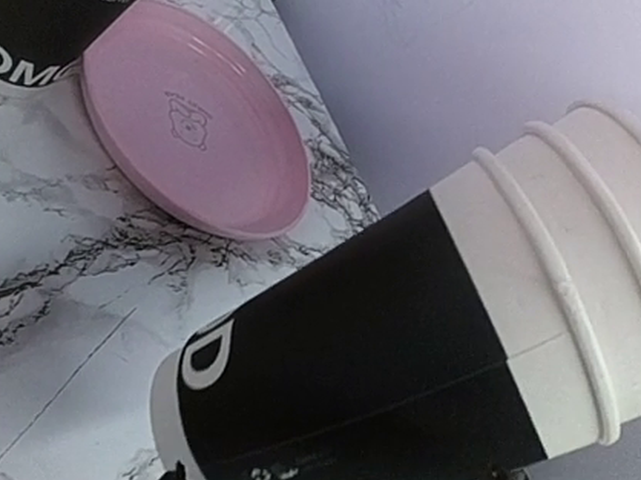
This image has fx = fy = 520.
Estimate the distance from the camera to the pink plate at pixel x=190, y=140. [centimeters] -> 34.0
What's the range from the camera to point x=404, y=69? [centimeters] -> 59.2
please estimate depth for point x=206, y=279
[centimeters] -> 30.1
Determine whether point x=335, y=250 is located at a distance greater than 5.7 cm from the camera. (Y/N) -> Y
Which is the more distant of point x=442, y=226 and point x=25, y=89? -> point x=25, y=89
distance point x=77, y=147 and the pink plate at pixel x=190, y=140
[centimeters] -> 9.1
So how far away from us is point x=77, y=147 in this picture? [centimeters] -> 26.5
